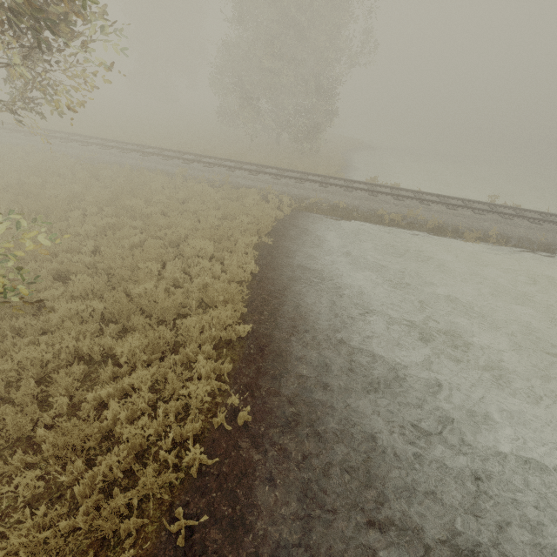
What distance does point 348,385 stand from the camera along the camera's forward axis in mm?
6059

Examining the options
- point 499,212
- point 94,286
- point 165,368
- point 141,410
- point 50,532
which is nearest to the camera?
point 50,532

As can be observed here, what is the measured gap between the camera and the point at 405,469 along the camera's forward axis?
190 inches

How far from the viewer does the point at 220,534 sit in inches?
150

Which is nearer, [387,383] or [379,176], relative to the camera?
[387,383]

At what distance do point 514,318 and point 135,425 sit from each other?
11244mm

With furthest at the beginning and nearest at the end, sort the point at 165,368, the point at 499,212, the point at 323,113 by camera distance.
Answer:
the point at 323,113 > the point at 499,212 > the point at 165,368

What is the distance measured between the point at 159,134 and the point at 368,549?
30.2 metres

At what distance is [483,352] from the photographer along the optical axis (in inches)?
299

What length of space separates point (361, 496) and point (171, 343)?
4576 mm

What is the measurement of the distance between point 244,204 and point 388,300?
799 centimetres

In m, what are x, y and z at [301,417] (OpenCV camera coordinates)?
(0.44, 2.66, 5.33)

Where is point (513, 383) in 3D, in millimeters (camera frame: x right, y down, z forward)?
(5767, 2579, 6848)

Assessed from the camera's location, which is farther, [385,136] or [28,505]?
[385,136]

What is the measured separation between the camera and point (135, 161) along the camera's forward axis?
16.6 m

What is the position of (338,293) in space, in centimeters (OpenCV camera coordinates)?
(190, 48, 886)

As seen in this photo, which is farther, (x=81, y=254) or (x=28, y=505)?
(x=81, y=254)

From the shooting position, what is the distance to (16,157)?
1495cm

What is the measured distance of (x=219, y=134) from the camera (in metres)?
28.2

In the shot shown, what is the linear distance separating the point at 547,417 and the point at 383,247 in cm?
765

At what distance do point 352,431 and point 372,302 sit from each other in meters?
4.37

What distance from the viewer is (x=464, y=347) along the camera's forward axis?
7.67m

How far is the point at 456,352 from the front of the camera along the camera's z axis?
7.45m
